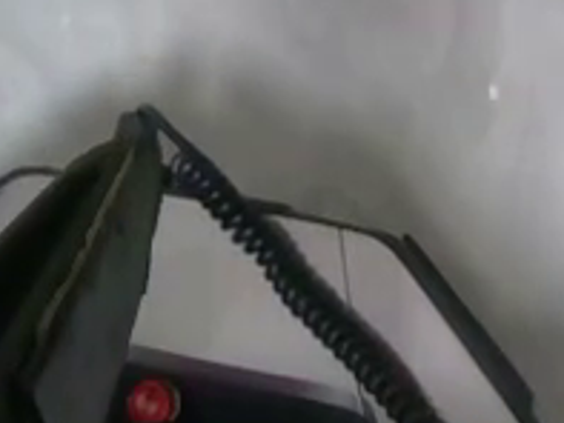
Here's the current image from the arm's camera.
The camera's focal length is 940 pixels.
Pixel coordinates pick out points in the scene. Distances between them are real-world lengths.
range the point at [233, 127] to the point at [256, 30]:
9 centimeters
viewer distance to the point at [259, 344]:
53 centimeters
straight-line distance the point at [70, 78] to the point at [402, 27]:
30 centimeters
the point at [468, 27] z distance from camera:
78 centimeters
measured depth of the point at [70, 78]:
88 centimeters
